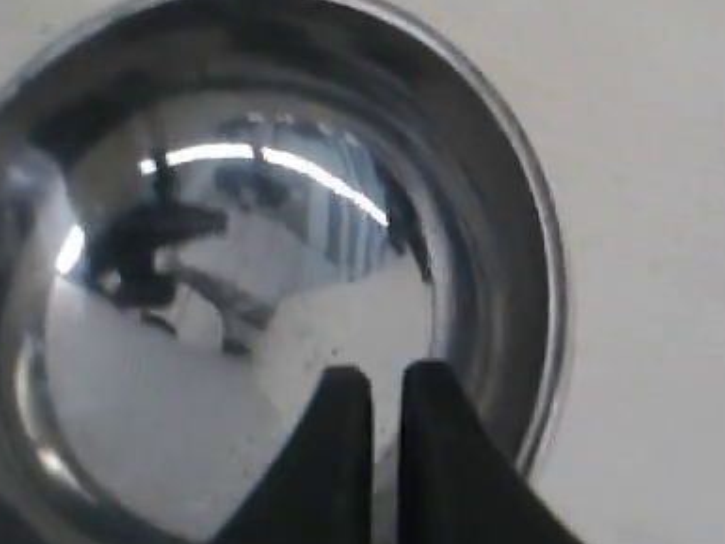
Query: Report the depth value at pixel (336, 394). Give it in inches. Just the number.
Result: 4.2
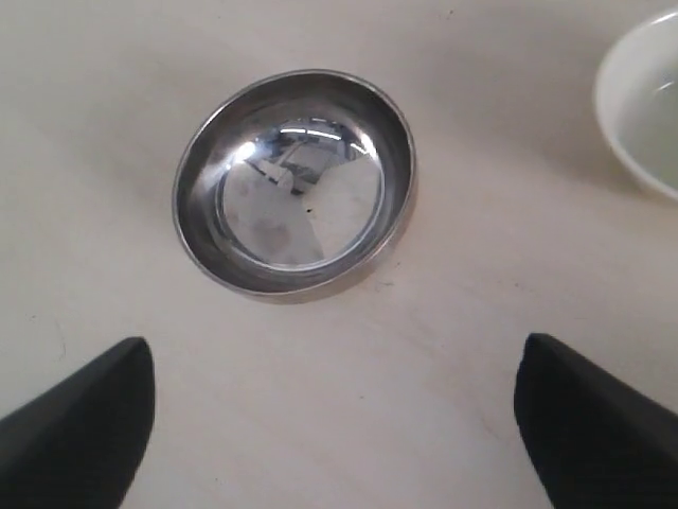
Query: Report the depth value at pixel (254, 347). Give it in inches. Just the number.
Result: 12.3
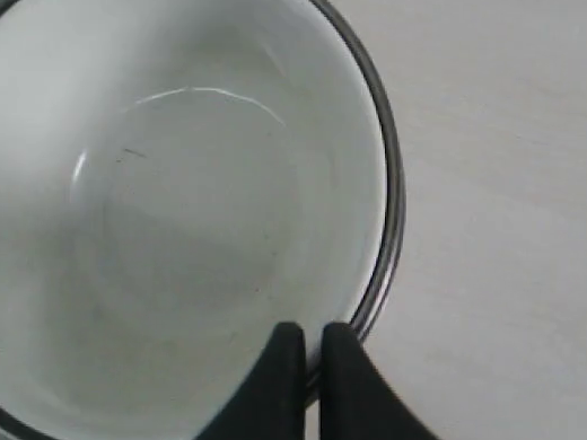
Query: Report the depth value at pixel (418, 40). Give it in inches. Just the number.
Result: 8.7
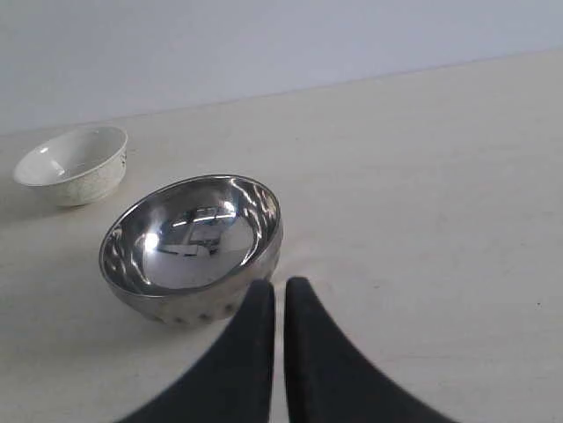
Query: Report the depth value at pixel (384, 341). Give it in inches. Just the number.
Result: 11.4
